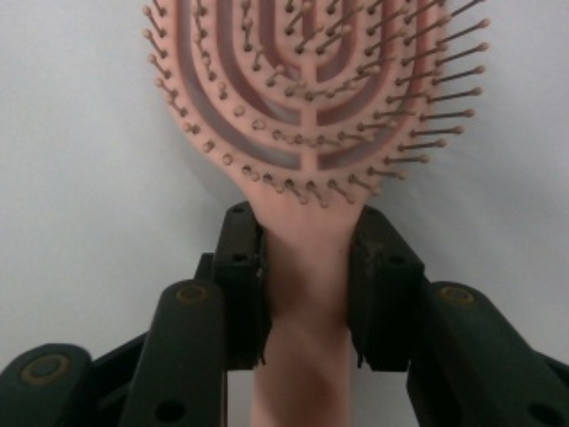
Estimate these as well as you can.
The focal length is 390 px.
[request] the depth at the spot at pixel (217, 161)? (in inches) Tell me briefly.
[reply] The depth of the spot at pixel (217, 161) is 3.1 inches.
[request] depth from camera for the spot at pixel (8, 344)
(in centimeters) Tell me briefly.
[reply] The depth of the spot at pixel (8, 344) is 10.5 centimeters.
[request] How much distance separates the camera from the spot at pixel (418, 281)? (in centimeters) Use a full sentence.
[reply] The spot at pixel (418, 281) lies at roughly 7.4 centimeters from the camera.
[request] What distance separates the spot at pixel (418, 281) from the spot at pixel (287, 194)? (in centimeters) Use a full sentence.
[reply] The distance separating the spot at pixel (418, 281) and the spot at pixel (287, 194) is roughly 3.1 centimeters.
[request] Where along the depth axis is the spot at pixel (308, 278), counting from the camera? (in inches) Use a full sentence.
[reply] The range from the camera to the spot at pixel (308, 278) is 3.3 inches.
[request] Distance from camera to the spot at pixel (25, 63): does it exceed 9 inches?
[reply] no
